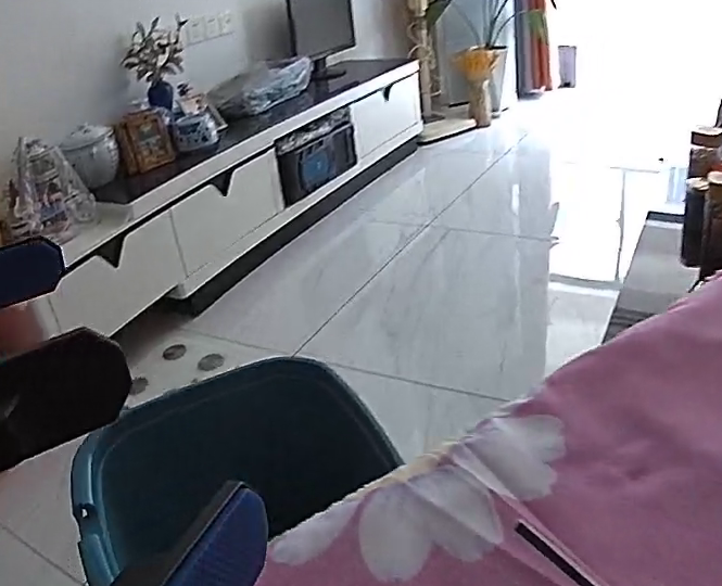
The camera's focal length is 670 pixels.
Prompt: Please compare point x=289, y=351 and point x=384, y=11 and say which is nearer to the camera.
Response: Point x=289, y=351.

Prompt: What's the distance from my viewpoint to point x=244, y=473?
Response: 0.50 meters.

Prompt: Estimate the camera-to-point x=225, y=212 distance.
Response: 2.04 meters.

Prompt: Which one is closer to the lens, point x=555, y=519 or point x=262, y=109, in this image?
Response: Point x=555, y=519.

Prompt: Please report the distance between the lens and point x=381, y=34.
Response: 3.27 meters.

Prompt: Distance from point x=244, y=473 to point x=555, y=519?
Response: 0.30 meters.

